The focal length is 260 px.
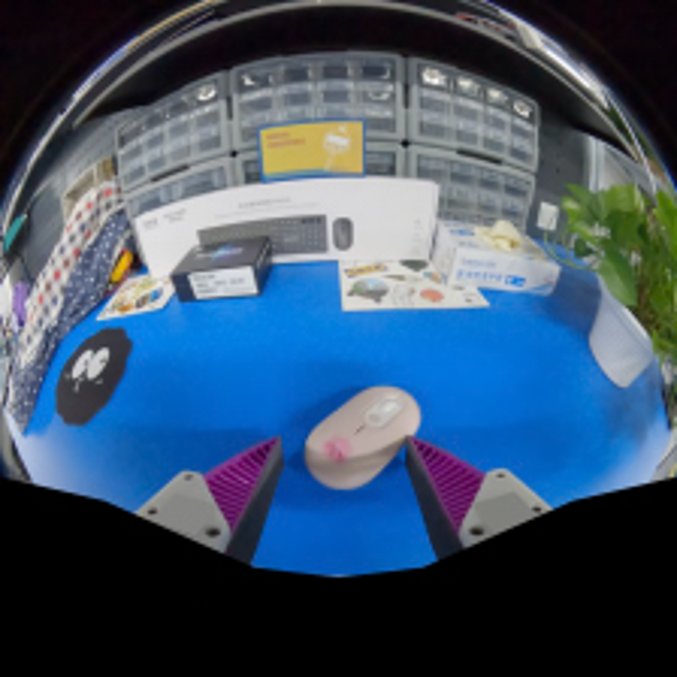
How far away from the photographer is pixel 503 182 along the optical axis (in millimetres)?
364

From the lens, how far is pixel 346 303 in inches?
13.56

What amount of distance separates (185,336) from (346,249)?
27.7 cm

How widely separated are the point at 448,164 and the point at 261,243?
34.8cm

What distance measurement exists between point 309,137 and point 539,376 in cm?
42.8

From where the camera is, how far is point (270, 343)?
0.296 metres

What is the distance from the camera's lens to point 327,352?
283 mm

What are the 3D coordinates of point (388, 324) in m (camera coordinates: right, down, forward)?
(0.059, -0.015, 0.312)

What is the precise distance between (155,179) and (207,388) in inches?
17.58

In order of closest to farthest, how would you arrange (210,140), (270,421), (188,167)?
(270,421) → (210,140) → (188,167)

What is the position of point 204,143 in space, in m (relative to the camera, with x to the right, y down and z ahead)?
(-0.240, -0.344, 0.322)

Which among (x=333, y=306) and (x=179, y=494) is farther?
(x=333, y=306)

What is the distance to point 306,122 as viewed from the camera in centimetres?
27.1

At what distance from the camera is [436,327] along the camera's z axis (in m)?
0.307

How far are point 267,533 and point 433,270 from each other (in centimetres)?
41.6

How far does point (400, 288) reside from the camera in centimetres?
36.6

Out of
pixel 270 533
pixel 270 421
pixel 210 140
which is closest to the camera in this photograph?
pixel 270 533

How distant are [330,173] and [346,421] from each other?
327 mm

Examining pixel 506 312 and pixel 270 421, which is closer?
pixel 270 421

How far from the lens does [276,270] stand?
42.0 centimetres

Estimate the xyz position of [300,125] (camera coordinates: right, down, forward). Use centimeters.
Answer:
(-5.3, -29.3, 27.3)

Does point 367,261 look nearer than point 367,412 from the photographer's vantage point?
No

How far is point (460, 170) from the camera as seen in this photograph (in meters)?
0.363
